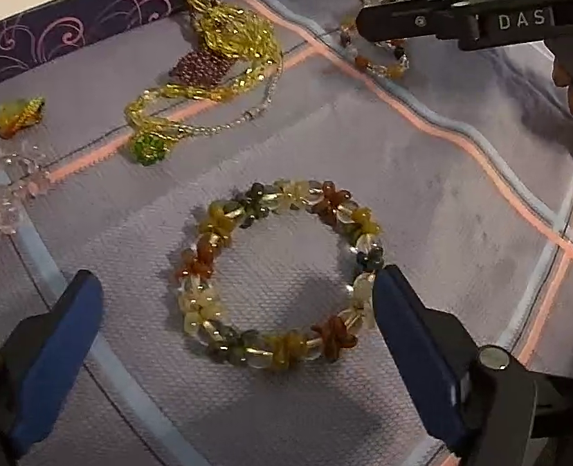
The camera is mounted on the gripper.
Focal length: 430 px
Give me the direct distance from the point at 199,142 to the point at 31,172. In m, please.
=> 0.066m
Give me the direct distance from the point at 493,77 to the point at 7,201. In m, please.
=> 0.256m
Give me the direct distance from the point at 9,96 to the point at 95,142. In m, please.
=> 0.053m
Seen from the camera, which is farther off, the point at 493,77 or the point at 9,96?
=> the point at 493,77
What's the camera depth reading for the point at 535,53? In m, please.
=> 0.255m
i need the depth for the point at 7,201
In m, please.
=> 0.128m
